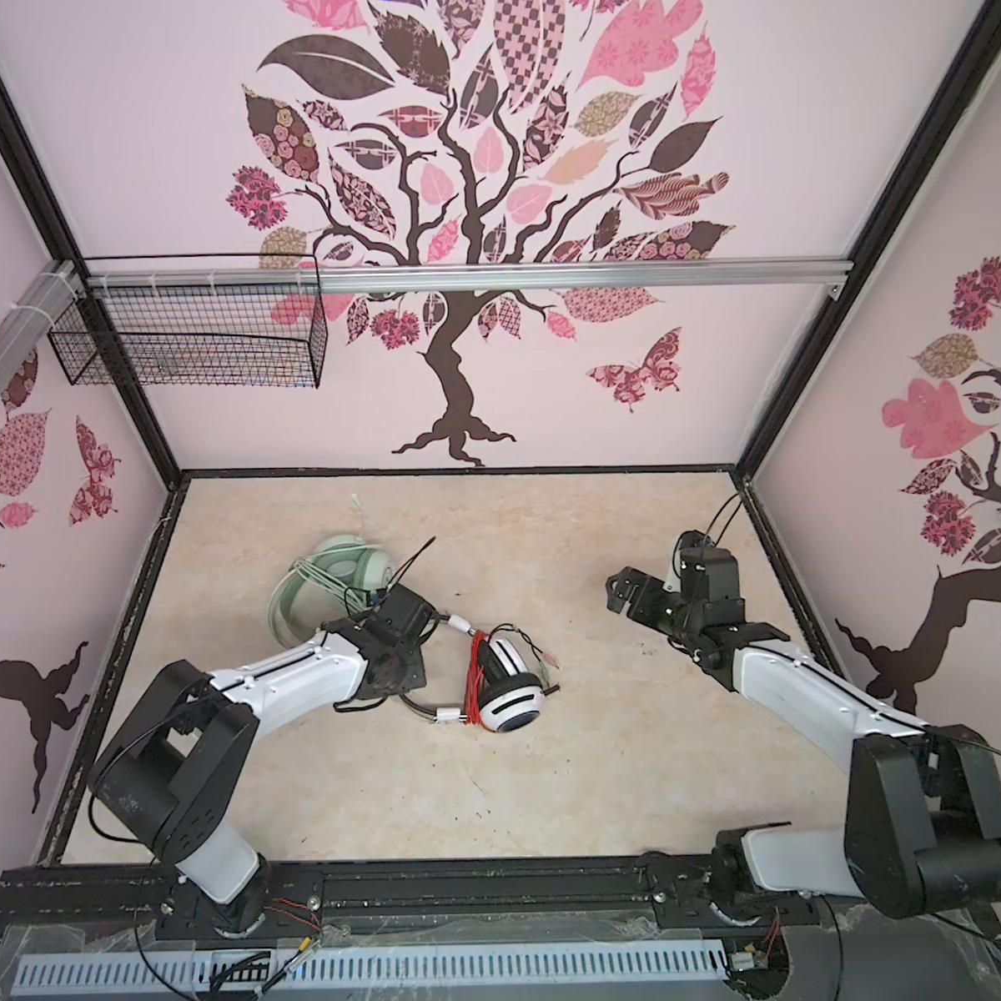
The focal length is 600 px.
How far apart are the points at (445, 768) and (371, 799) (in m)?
0.112
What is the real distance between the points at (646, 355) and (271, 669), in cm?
88.7
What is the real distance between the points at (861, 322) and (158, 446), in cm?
123.8
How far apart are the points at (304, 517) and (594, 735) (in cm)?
65.6
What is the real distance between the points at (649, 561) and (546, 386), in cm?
37.7
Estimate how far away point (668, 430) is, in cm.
122.4
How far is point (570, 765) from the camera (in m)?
0.870
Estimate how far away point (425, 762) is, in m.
0.872
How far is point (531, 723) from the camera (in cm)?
88.1
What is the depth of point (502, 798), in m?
0.844
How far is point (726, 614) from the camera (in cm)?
70.4
